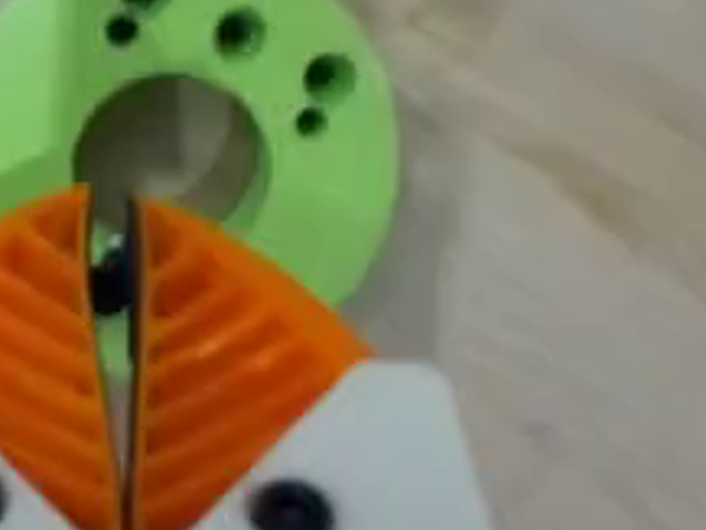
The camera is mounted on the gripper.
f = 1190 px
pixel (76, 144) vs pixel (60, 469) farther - pixel (76, 144)
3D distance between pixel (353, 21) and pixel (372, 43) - 2.2 centimeters
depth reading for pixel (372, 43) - 25.2 centimeters
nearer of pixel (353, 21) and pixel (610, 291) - pixel (353, 21)
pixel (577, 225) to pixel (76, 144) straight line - 11.1 centimeters
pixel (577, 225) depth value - 27.5 centimeters
